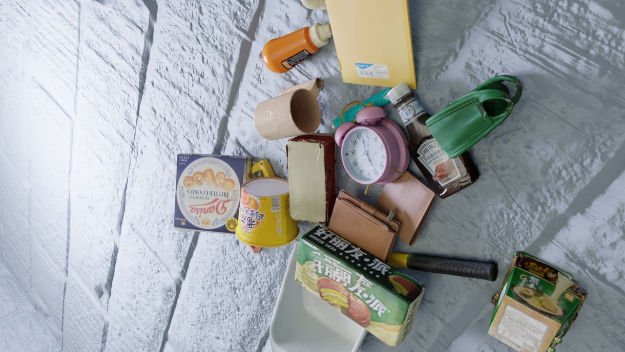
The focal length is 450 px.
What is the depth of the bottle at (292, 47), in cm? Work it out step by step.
Edges: (262, 59), (331, 34)
Physical size ≈ 13.7 cm
Apparent size = sqrt((331 - 262)^2 + (59 - 34)^2) = 73 px
Depth = focal length * physical size / apparent size = 450 * 13.7 / 73 = 84.5 cm
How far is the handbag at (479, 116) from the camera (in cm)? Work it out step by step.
Edges: (436, 141), (520, 82)
Physical size ≈ 14.3 cm
Apparent size = sqrt((520 - 436)^2 + (141 - 82)^2) = 103 px
Depth = focal length * physical size / apparent size = 450 * 14.3 / 103 = 62.5 cm
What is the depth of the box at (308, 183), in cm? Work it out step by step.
Edges: (314, 133), (313, 223)
Physical size ≈ 17.5 cm
Apparent size = sqrt((314 - 313)^2 + (223 - 133)^2) = 90 px
Depth = focal length * physical size / apparent size = 450 * 17.5 / 90 = 87.5 cm
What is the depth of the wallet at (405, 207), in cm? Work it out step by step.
Edges: (383, 188), (424, 221)
Physical size ≈ 9.4 cm
Apparent size = sqrt((424 - 383)^2 + (221 - 188)^2) = 53 px
Depth = focal length * physical size / apparent size = 450 * 9.4 / 53 = 79.8 cm
